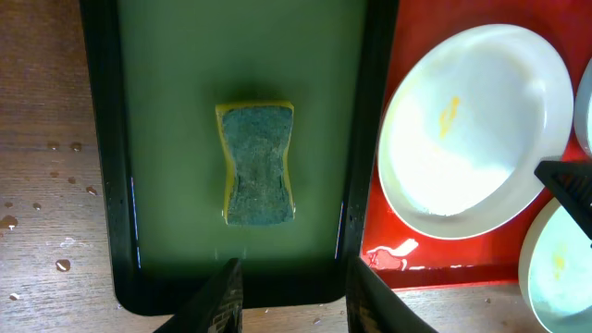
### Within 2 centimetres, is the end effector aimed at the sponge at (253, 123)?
no

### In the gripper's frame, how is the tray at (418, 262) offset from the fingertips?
right: 12.6 centimetres / down: 15.2 centimetres / forward: 16.4 centimetres

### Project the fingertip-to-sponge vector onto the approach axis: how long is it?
13.2 centimetres

